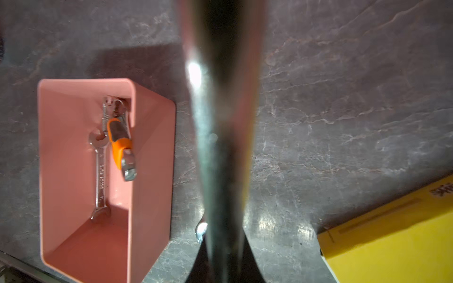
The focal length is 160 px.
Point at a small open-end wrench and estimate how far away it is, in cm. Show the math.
Pixel: (99, 144)
Edges: (99, 140), (100, 219)
Apparent size = √((100 − 99)² + (219 − 140)²) = 79 px
Real size ≈ 13.3 cm
Depth = focal length × real size ÷ apparent size = 160 × 13.3 ÷ 79 = 26.9 cm
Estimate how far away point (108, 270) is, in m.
0.210
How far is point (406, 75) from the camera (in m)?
0.159
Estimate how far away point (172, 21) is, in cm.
23.5
